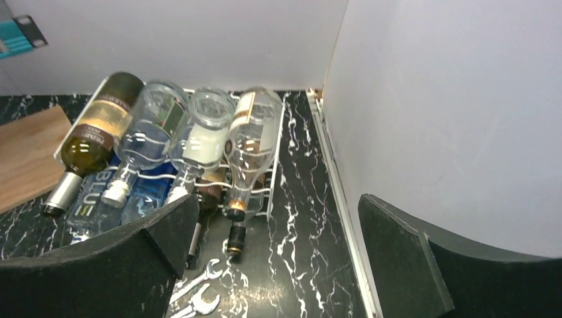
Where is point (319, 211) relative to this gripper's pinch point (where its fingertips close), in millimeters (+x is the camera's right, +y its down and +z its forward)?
(86, 89, 484)

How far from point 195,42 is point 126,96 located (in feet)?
0.783

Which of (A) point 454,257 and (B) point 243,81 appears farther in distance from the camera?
(B) point 243,81

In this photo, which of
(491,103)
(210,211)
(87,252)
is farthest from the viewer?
(210,211)

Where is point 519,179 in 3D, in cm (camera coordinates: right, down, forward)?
(21.3, 1.5, 25.3)

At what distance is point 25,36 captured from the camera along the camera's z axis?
389 millimetres

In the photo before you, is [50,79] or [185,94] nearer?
[185,94]

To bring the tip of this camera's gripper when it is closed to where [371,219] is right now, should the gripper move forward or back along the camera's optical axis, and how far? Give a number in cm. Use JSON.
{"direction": "back", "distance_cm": 2.1}

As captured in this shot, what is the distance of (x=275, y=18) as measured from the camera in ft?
2.134

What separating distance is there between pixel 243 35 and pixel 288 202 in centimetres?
40.6

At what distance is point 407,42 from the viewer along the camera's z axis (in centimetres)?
40.8

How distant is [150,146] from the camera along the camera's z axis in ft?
1.606

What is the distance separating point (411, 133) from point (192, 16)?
20.58 inches

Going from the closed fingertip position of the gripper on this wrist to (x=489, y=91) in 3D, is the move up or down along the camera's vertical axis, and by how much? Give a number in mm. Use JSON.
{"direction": "up", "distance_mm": 88}

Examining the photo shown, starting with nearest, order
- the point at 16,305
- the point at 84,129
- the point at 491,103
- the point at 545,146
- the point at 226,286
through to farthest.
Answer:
the point at 16,305 → the point at 545,146 → the point at 491,103 → the point at 84,129 → the point at 226,286

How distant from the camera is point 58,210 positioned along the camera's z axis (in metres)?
0.420

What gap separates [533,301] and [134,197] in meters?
0.582

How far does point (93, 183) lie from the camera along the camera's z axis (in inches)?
20.97

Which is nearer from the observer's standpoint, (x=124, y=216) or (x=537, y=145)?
(x=537, y=145)

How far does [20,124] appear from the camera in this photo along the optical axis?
0.654 m

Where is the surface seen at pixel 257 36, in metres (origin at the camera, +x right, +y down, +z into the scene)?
(-0.058, -0.301, 0.685)

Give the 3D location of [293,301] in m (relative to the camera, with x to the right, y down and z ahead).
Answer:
(0.023, 0.256, 0.526)

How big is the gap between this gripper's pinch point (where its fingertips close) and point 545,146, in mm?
234

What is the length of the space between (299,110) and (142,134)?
435 millimetres

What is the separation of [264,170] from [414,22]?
315mm

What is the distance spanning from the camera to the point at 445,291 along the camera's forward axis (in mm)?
72

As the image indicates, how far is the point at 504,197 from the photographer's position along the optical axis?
0.886ft
